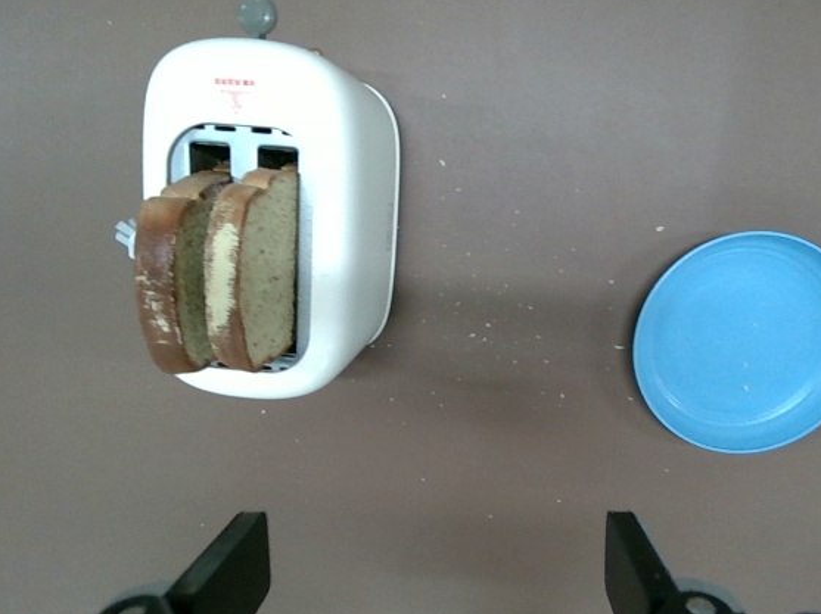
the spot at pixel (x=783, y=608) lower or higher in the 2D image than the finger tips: lower
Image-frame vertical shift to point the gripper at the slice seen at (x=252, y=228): up
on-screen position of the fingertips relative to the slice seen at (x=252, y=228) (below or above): below
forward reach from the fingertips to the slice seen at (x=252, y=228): 13.0cm
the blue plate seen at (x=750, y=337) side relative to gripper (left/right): right
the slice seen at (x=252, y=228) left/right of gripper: left
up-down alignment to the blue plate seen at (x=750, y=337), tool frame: up by 0.6cm
